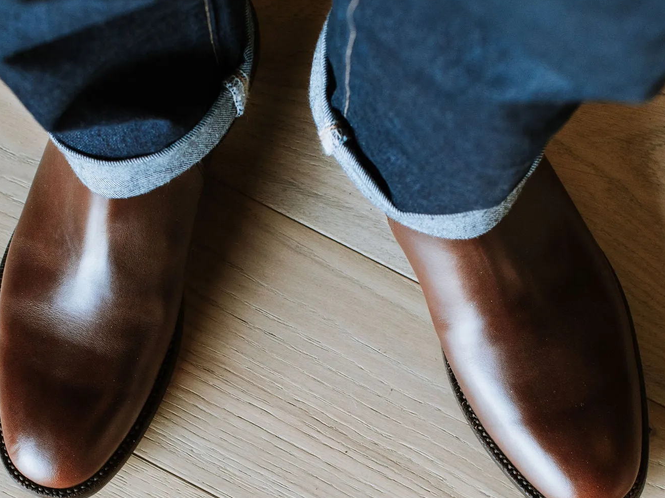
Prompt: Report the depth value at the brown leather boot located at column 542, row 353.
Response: 76.1 cm or so.

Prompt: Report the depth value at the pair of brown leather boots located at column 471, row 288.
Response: 74.4 cm or so.

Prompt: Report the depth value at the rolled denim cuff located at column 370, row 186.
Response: 69.9 cm or so.

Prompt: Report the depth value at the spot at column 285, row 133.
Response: 83.8 cm or so.

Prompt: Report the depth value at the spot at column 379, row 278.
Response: 81.8 cm or so.

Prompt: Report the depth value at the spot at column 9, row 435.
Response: 76.7 cm or so.

